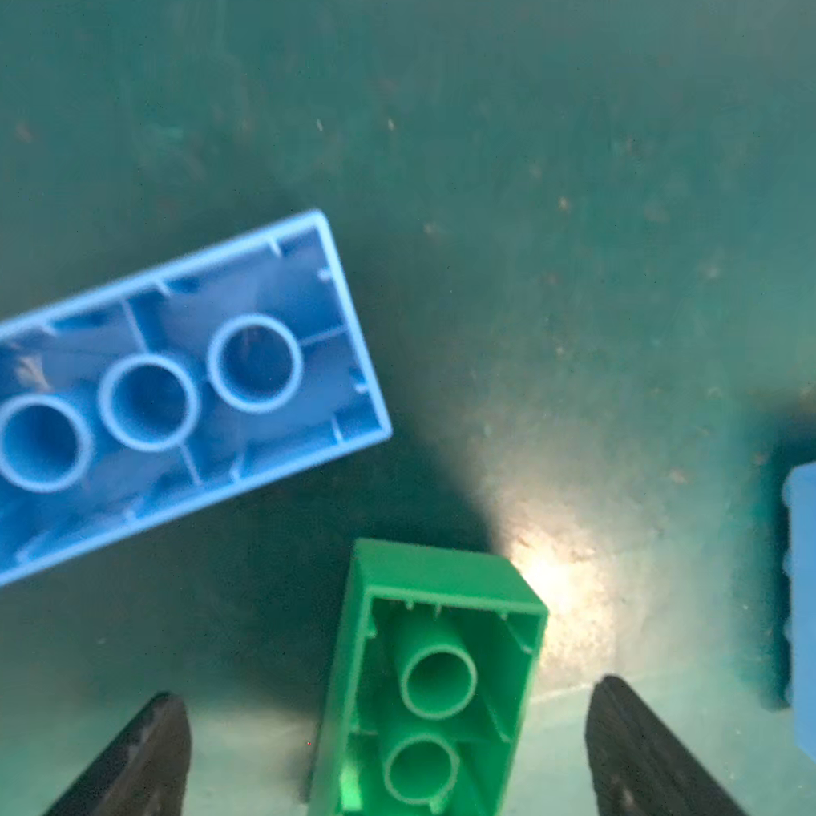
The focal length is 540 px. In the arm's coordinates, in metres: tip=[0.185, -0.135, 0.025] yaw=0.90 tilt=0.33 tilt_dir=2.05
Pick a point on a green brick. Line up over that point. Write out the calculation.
Green brick: at (430, 674)
Going straight down, the gripper lands at: (369, 697)
Error right in the picture ≈ 0.011 m
Error up in the picture ≈ 0.004 m
Picture right, in the arm's axes = (cos(yaw), sin(yaw)) = (cos(0.90), sin(0.90)) = (0.622, 0.783)
Picture up, in the arm's axes = (-sin(yaw), cos(yaw)) = (-0.783, 0.622)
Move = error right × picture right + error up × picture up = 0.011 × (0.622, 0.783) + 0.004 × (-0.783, 0.622) = (0.004, 0.011) m
New position = tip + move = (0.185, -0.135) + (0.004, 0.011) = (0.189, -0.124) m
Length of the move = √(0.004² + 0.011²) = 0.012 m
Lined up to begin with (within 0.02 m)? 0.012 < 0.02, so yes
